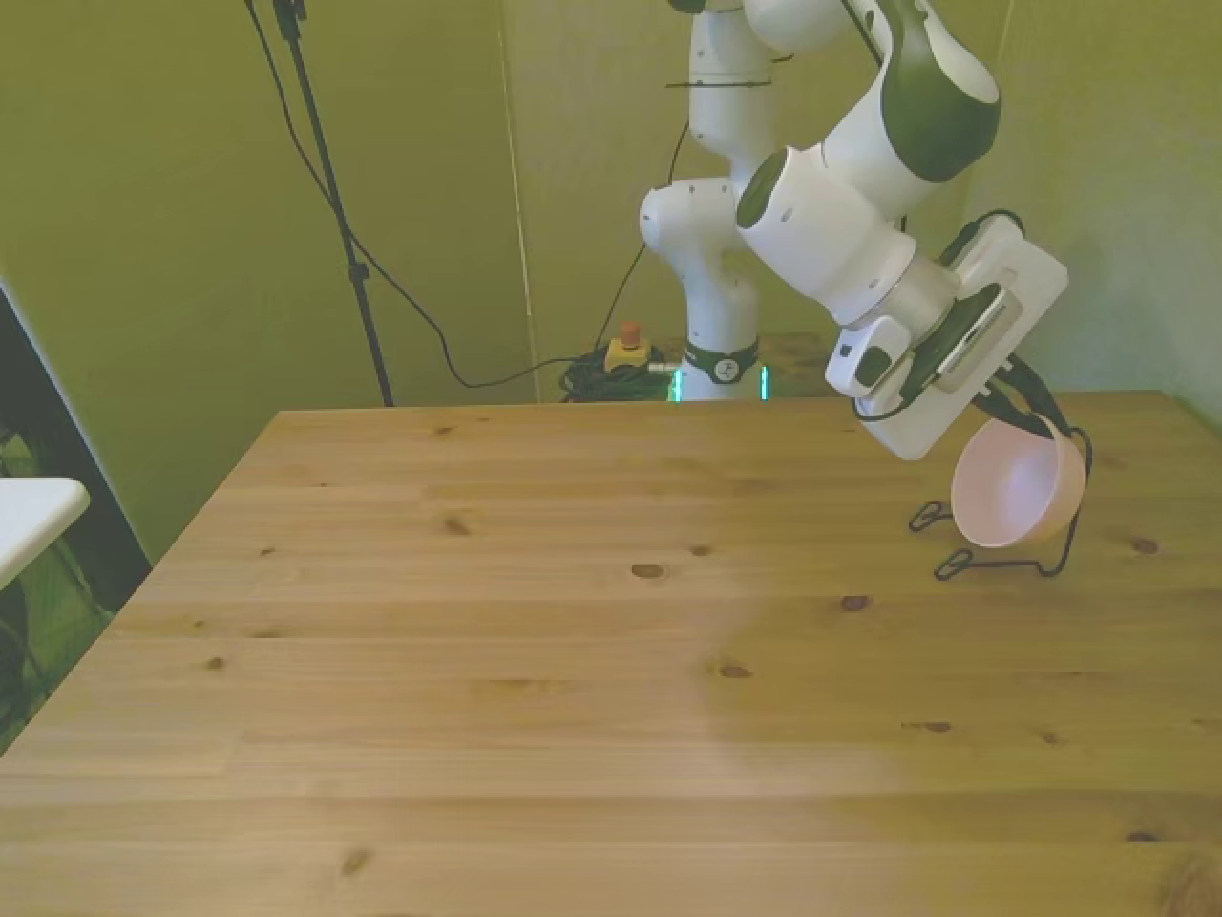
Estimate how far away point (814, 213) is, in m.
0.57
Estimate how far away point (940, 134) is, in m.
0.55
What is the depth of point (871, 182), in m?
0.60
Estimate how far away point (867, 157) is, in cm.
58.9
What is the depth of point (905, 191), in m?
0.60
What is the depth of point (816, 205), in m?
0.57
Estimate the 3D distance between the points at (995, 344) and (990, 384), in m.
0.04
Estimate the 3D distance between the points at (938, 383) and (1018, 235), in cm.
12.8
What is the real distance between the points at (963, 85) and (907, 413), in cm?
24.7
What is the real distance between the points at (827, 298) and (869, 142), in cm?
12.1
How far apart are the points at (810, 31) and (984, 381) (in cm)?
36.3
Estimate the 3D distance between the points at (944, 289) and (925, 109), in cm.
13.1
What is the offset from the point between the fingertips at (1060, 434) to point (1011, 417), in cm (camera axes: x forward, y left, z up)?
-1.6, 5.1, 1.4
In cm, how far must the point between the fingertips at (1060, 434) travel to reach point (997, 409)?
6.9
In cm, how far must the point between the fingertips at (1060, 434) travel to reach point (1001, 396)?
7.2
